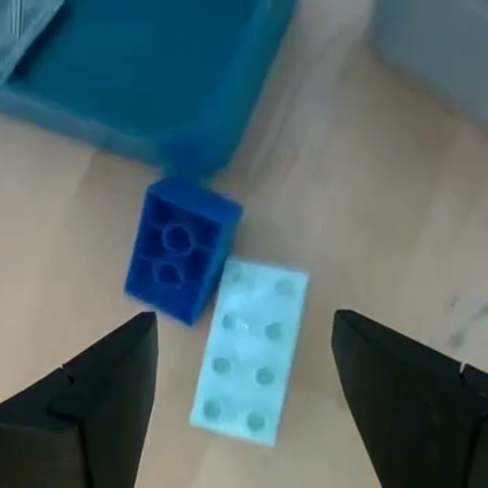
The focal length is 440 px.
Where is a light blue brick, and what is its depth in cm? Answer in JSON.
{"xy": [239, 404], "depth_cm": 16.0}
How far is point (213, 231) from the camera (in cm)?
15.9
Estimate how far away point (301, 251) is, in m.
0.176
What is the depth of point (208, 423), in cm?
16.2
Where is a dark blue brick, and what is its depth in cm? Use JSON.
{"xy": [190, 217], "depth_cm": 15.9}
